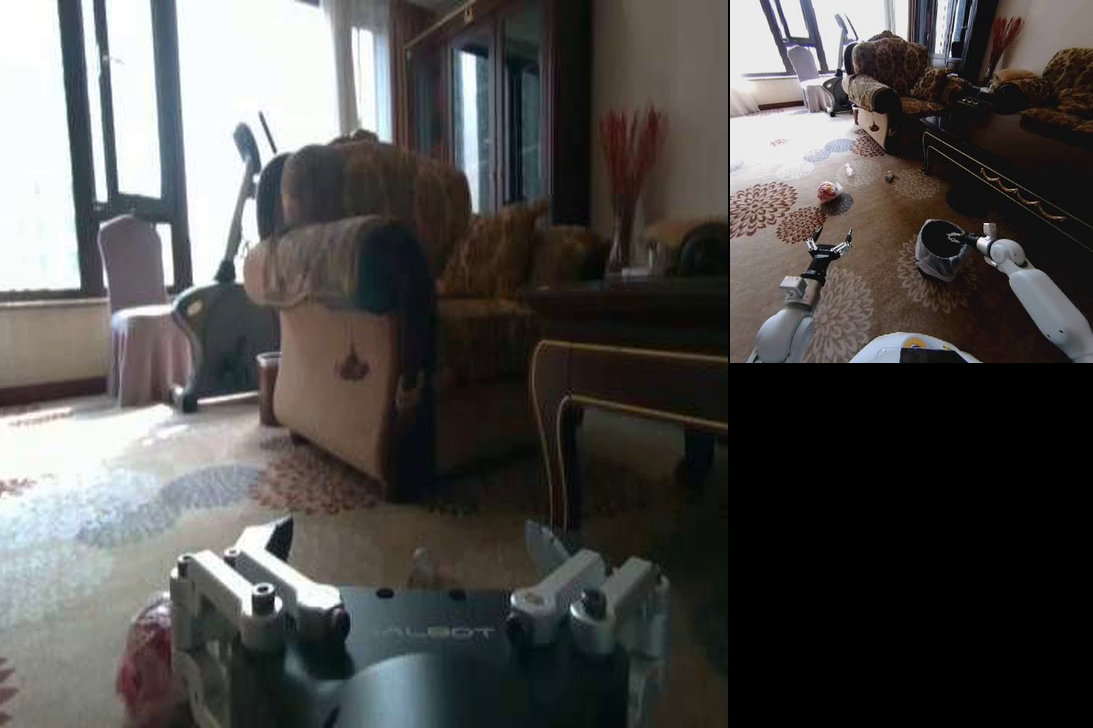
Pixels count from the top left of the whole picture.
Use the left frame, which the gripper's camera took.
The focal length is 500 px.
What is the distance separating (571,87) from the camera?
10.147 feet

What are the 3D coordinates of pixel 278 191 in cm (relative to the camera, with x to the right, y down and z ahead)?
(-35.2, -53.4, 206.8)

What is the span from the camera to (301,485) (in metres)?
1.691

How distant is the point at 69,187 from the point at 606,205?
3498 millimetres

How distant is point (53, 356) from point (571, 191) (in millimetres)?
3377

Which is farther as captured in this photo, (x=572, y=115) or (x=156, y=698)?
(x=572, y=115)

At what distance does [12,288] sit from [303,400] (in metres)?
2.335

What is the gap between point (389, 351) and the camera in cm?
149.5

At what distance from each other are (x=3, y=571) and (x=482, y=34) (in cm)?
358.7

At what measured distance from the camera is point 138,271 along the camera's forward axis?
10.896 feet

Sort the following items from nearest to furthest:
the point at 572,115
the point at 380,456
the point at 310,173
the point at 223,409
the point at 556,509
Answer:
the point at 556,509 → the point at 380,456 → the point at 310,173 → the point at 223,409 → the point at 572,115

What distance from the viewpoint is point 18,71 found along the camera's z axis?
10.175 ft

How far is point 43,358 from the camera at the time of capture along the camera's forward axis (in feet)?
10.250

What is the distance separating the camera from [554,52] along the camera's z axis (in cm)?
300.3

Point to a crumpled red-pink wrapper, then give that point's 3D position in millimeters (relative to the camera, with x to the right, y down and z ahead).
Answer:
[145, 667], at (-341, 356, 778)

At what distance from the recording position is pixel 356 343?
163.4cm

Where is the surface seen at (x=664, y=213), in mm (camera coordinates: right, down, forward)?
(1778, -671, 2844)

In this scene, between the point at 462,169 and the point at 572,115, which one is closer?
the point at 572,115
